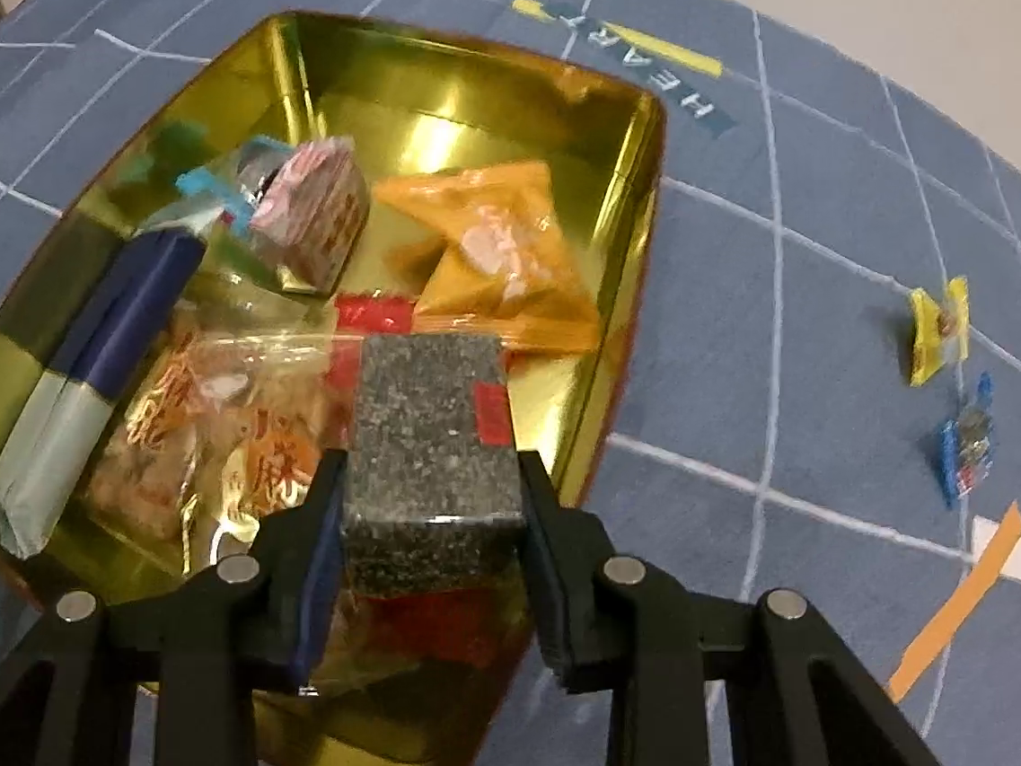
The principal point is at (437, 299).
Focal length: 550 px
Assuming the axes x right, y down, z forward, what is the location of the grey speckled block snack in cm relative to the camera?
(0.1, 2.4, 10.6)
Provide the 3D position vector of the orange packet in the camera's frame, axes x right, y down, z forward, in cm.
(2.2, -2.2, 16.3)
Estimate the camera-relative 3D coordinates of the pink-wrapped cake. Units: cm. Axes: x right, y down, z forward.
(-3.8, -3.5, 17.5)
